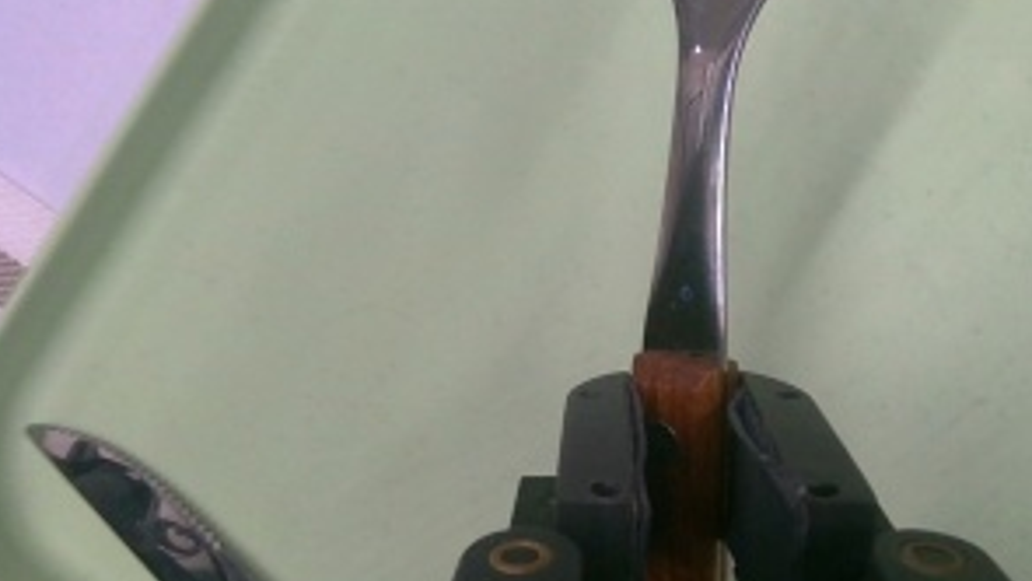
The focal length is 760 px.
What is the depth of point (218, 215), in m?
0.167
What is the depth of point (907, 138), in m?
0.147
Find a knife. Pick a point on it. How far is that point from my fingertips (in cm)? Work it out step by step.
Where the fingertips would meet: pixel (670, 446), depth ≈ 11.4 cm
Knife: pixel (176, 544), depth ≈ 16.1 cm
Forward = object depth - fingertip depth = 16.1 - 11.4 = 4.7 cm
Right of the fingertips ≈ -10.1 cm
Down from the fingertips ≈ 2.4 cm
Straight-line distance = sqrt(forward^2 + right^2 + down^2) = sqrt(4.7^2 + (-10.1)^2 + 2.4^2) = 11.4 cm
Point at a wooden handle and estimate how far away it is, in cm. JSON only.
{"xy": [683, 386], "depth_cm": 9.5}
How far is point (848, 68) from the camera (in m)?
0.149
